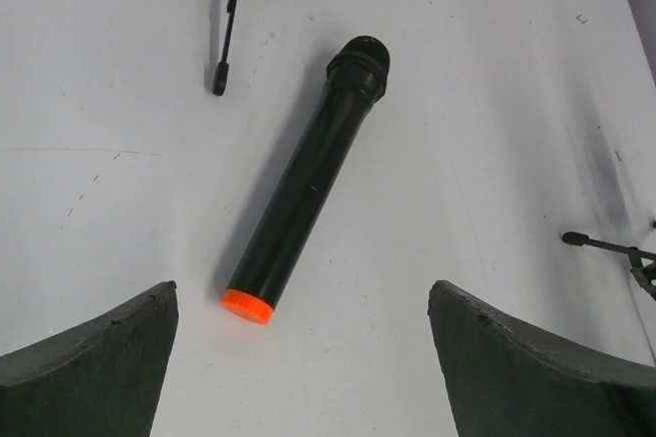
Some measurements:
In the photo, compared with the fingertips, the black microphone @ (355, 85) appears higher.
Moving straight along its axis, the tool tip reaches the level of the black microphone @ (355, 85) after 217 millimeters.
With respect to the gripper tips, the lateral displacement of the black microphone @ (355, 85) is 39 millimeters to the right.
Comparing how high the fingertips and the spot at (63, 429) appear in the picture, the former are higher.
